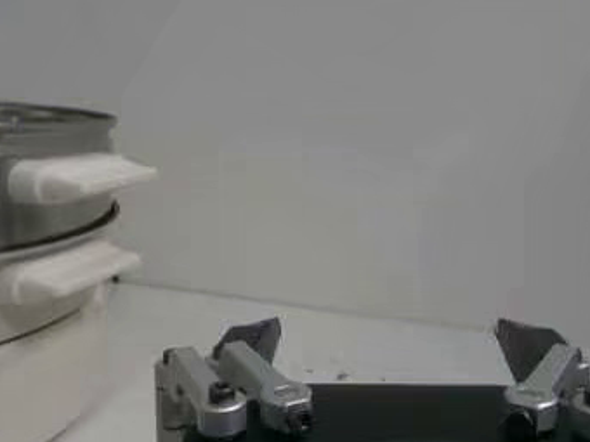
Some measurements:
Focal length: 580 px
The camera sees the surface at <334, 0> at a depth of 0.62 m.
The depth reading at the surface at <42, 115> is 0.52 m.
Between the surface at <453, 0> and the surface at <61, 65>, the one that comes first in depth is the surface at <453, 0>.
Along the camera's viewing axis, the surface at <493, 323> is 0.63 m out.
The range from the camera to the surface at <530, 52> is 0.57 m.
